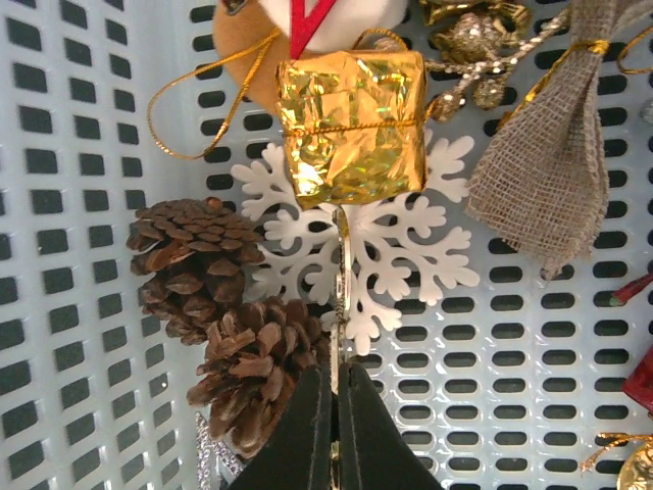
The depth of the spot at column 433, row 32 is 0.121 m.
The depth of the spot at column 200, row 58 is 0.137 m.
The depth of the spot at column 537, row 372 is 0.132 m.
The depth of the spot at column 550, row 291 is 0.128 m.
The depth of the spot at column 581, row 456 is 0.132 m.
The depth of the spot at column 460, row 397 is 0.137 m.
